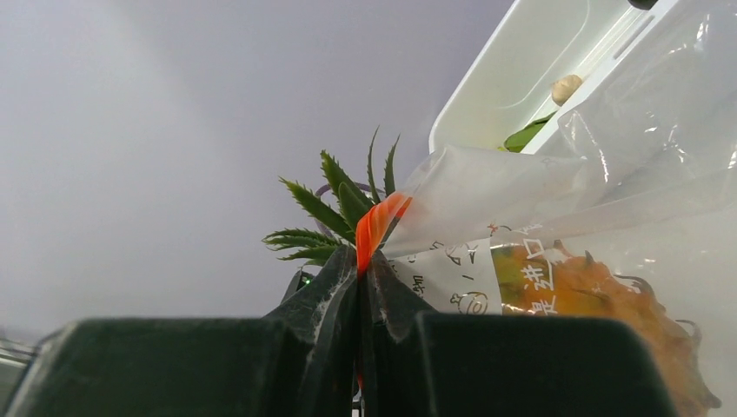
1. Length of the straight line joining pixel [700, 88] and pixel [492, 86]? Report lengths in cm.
~35 cm
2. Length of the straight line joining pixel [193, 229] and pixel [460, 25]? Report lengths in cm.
~65 cm
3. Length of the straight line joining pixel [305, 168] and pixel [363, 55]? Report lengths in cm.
~24 cm
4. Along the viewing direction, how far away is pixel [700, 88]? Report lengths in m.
~0.33 m
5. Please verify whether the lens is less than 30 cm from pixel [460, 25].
No
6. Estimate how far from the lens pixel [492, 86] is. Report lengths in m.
~0.65 m
